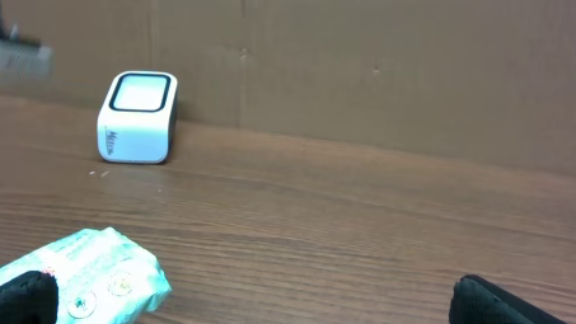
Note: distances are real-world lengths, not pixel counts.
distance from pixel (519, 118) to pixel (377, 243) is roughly 308 mm
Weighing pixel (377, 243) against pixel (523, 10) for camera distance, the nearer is pixel (377, 243).
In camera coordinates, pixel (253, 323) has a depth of 320 mm.
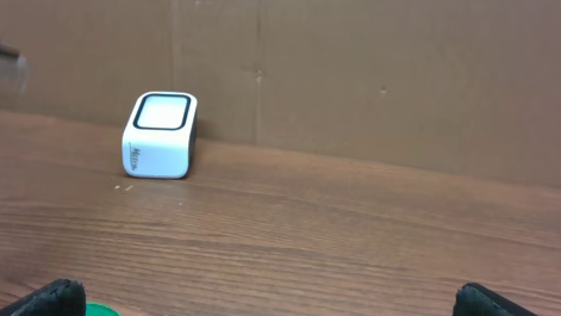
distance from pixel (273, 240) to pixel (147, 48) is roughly 403 mm
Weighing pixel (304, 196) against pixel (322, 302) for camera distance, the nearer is pixel (322, 302).
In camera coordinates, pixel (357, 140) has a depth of 617 mm.
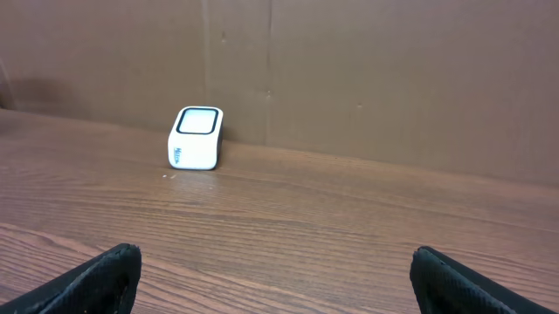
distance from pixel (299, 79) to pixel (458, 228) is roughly 384 mm
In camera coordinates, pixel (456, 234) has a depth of 404 mm.
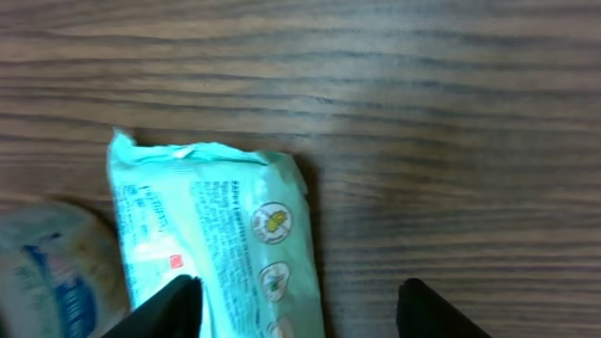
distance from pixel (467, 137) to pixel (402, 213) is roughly 36 mm
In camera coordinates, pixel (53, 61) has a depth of 159 mm.
